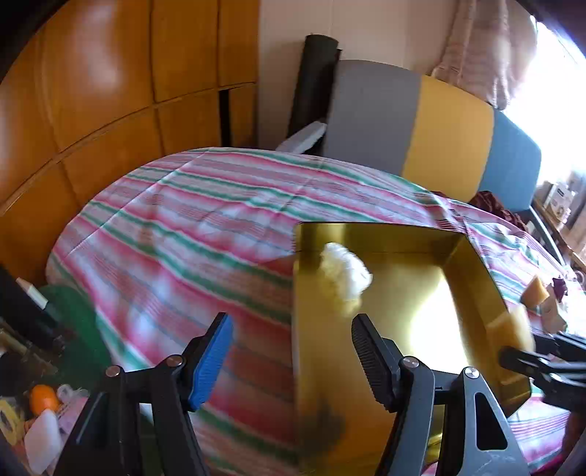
What depth does the camera see the striped cloth at in centimetres? A rough figure will do. Answer in a sentence.
The striped cloth lies at roughly 32 centimeters from the camera.
How distant is the white soap-like block at (340, 265) from the striped cloth at (188, 238) in centimetres? A rough figure will do. Answer in a sentence.
The distance from the striped cloth at (188, 238) to the white soap-like block at (340, 265) is 23 centimeters.
please estimate depth for the white soap-like block at (340, 265)
(Unit: centimetres) A rough figure will do. Answer in a sentence.
From the lens, the white soap-like block at (340, 265) is about 25 centimeters away.
gripper aperture needed for the white soap-like block at (340, 265) in centimetres? A rough figure will do. Answer in a sentence.
The white soap-like block at (340, 265) has a width of 4 centimeters.
Quick question, how long is the white soap-like block at (340, 265) in centimetres? A rough figure will do. Answer in a sentence.
The longest visible dimension of the white soap-like block at (340, 265) is 7 centimeters.
